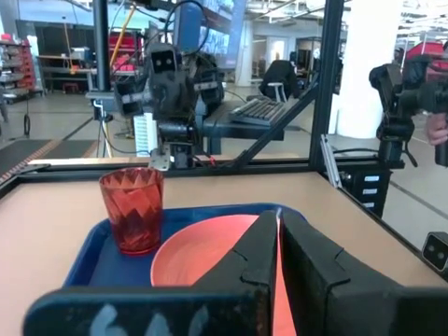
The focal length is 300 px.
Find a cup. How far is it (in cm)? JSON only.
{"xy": [122, 201], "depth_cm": 46.7}
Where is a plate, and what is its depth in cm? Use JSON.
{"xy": [193, 250], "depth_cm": 49.1}
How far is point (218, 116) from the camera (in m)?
1.433
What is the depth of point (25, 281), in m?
0.447
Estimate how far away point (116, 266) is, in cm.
47.7
